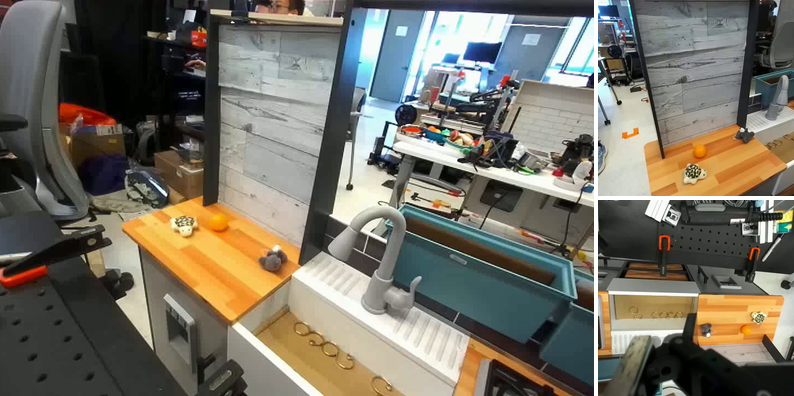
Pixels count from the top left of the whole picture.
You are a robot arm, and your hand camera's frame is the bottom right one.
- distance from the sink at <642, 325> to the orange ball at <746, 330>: 18 inches
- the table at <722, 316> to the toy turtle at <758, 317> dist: 7 inches
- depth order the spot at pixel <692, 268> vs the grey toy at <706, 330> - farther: the spot at pixel <692, 268>
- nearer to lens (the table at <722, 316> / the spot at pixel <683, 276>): the table at <722, 316>
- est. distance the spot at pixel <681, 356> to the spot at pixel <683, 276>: 39 inches
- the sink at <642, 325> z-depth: 35 inches
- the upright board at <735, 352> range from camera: 36 inches
